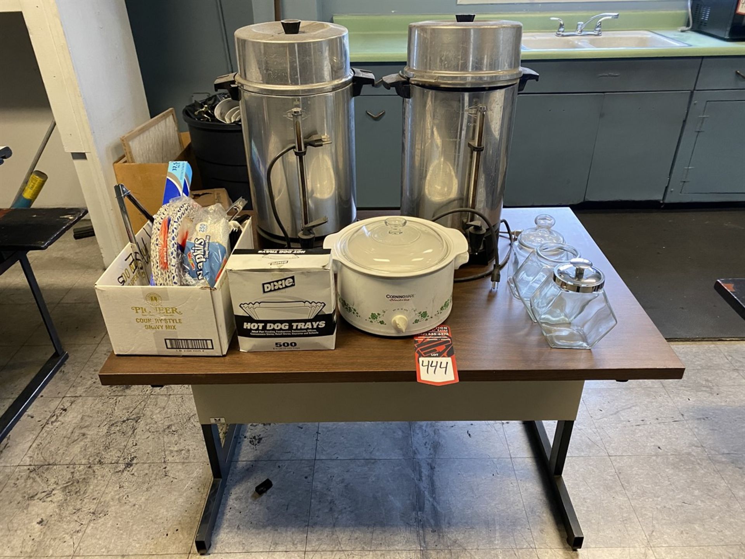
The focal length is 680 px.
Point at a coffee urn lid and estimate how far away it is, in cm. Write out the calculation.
Position in the image: (292, 56)
Endpoints: (238, 56), (349, 56)
Apparent size = 349 − 238 = 111 px
Real size ≈ 26.7 cm
Depth = focal length × real size ÷ apparent size = 680 × 26.7 ÷ 111 = 163.6 cm
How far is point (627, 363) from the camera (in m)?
1.485
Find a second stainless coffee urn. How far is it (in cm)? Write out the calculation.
Position in the image: (459, 117)
Endpoints: (447, 224), (468, 14)
Apparent size = √((468 − 447)² + (224 − 14)²) = 211 px
Real size ≈ 52.0 cm
Depth = focal length × real size ÷ apparent size = 680 × 52.0 ÷ 211 = 167.6 cm
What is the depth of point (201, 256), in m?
1.521
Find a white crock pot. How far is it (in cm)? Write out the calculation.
Position in the image: (396, 273)
Endpoints: (336, 280), (466, 261)
Apparent size = √((466 − 336)² + (280 − 261)²) = 131 px
Real size ≈ 29.6 cm
Depth = focal length × real size ÷ apparent size = 680 × 29.6 ÷ 131 = 153.6 cm
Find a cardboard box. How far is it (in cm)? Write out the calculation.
Position in the image: (164, 307)
Endpoints: (97, 294), (234, 322)
Apparent size = √((234 − 97)² + (322 − 294)²) = 140 px
Real size ≈ 30.6 cm
Depth = focal length × real size ÷ apparent size = 680 × 30.6 ÷ 140 = 148.6 cm
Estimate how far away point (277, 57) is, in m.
1.603
